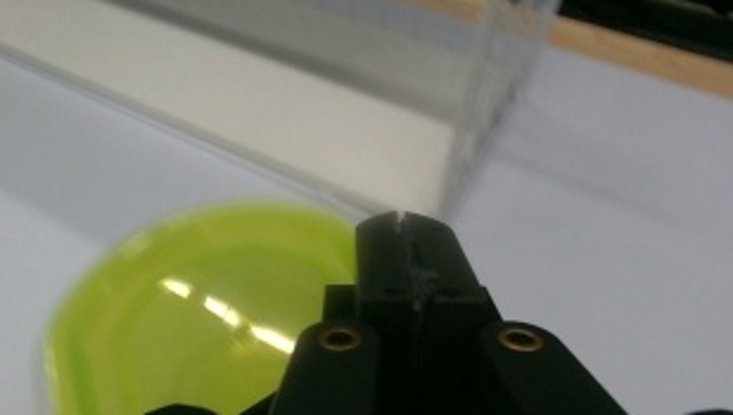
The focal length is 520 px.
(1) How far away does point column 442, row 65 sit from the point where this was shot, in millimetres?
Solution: 344 millimetres.
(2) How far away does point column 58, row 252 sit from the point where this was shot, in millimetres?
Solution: 239 millimetres.
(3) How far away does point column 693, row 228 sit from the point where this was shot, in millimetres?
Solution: 276 millimetres.
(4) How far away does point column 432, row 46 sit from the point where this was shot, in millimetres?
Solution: 361 millimetres.
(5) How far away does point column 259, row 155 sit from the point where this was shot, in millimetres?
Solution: 278 millimetres.
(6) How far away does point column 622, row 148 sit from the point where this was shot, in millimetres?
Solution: 318 millimetres.
